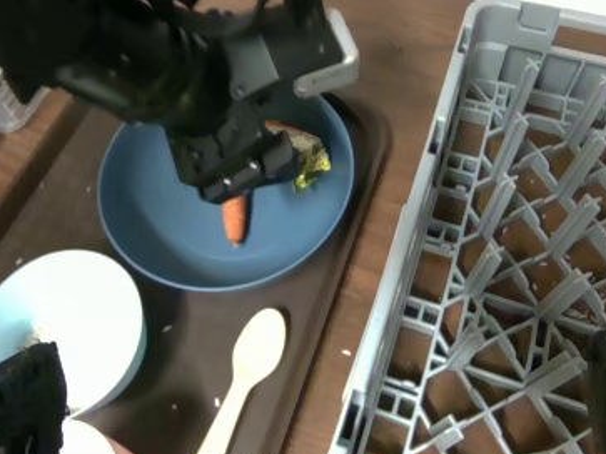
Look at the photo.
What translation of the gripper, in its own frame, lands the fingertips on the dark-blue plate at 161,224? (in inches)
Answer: left 5.1 inches, down 5.6 inches, forward 12.8 inches
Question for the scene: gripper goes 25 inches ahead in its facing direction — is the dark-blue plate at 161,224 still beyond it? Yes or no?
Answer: no
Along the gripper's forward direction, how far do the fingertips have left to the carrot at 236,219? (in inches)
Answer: 12.2 inches
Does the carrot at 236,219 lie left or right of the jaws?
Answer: left
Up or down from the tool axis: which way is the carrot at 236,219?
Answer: down
